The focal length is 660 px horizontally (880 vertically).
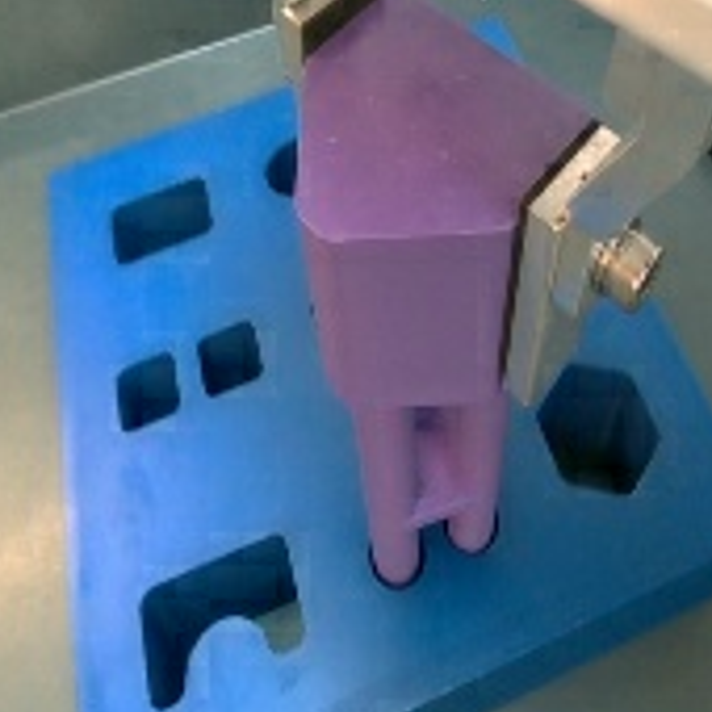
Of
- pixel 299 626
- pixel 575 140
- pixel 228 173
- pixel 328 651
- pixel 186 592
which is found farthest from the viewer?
pixel 228 173

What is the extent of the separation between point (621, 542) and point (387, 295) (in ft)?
0.43

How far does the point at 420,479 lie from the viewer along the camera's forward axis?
0.19 m

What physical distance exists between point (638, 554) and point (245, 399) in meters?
0.15

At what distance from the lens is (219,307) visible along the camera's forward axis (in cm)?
27.0

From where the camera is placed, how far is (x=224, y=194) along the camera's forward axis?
11.75 inches

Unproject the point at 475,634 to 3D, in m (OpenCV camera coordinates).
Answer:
(0.038, 0.066, 0.203)

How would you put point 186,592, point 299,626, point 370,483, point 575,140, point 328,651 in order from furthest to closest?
point 299,626 → point 186,592 → point 328,651 → point 370,483 → point 575,140

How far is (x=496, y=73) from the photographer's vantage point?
0.439ft

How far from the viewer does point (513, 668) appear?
204mm

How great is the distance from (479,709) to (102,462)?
0.15m

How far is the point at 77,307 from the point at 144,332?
0.105 ft

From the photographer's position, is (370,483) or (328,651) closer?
(370,483)

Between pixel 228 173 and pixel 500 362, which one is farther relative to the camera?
pixel 228 173

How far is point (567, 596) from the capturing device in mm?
205

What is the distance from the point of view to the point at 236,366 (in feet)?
0.91

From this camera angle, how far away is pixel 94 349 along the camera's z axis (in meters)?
0.27

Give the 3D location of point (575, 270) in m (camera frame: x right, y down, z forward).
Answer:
(0.040, -0.012, 0.116)

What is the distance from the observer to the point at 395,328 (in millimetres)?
131

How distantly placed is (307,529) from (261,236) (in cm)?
10.6

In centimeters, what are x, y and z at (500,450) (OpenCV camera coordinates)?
(4.1, 2.0, 18.4)

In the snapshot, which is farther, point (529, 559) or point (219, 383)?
point (219, 383)

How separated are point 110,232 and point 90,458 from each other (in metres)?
0.09
